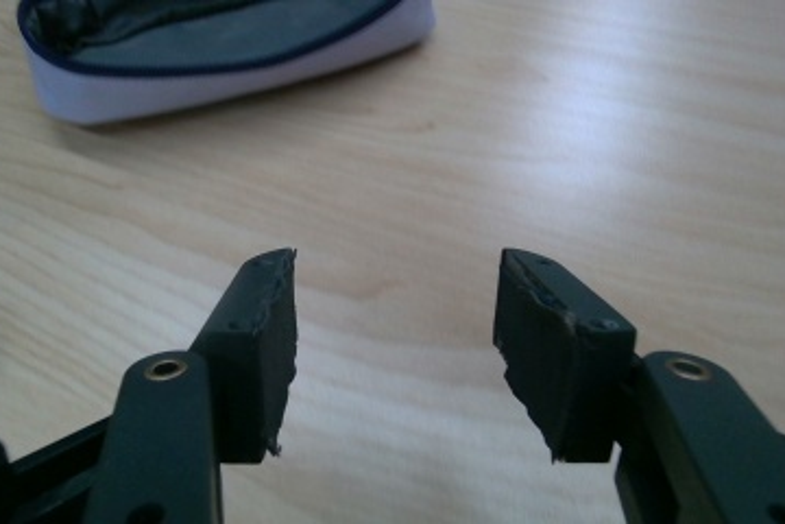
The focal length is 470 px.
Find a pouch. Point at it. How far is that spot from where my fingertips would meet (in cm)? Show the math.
Where the fingertips would meet: pixel (396, 298), depth ≈ 11.2 cm
Pouch: pixel (153, 70), depth ≈ 22.3 cm
Forward = object depth - fingertip depth = 22.3 - 11.2 = 11.1 cm
Right of the fingertips ≈ -10.6 cm
Down from the fingertips ≈ -9.9 cm
Distance = sqrt(forward^2 + right^2 + down^2) = sqrt(11.1^2 + (-10.6)^2 + (-9.9)^2) = 18.3 cm
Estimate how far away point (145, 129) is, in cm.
24.3
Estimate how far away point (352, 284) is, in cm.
18.3
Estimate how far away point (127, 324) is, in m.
0.18
